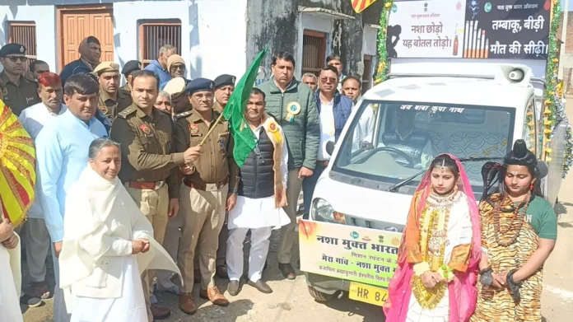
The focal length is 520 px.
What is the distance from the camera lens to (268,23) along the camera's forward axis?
9766 millimetres

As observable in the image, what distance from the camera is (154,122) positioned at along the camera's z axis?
3965mm

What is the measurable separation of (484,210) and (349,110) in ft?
8.90

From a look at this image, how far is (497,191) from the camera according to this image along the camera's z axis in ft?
10.3

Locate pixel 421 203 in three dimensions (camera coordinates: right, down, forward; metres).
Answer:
(0.84, 0.27, 3.24)

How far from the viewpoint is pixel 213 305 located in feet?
14.9

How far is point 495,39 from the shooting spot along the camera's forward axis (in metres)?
5.91

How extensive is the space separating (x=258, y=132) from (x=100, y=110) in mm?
1349

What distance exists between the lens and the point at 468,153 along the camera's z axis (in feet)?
14.0

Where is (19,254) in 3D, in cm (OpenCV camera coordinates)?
(-152, 53, 295)

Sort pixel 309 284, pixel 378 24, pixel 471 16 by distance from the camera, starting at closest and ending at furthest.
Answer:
pixel 309 284 < pixel 471 16 < pixel 378 24

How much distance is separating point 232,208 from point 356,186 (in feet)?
4.00

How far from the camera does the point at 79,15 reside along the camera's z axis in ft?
35.9

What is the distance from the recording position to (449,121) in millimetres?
4422

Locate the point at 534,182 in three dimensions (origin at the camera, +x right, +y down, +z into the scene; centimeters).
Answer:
(145, 12, 303)

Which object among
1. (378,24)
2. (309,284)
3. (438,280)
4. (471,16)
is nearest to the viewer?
(438,280)

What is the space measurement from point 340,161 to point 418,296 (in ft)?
5.10

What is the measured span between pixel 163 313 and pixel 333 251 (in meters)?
1.51

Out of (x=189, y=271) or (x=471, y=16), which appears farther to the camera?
(x=471, y=16)

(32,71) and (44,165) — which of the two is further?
(32,71)

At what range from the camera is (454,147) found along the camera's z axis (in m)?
4.33

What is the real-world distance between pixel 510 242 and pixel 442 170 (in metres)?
0.56

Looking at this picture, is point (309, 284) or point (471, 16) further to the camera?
point (471, 16)
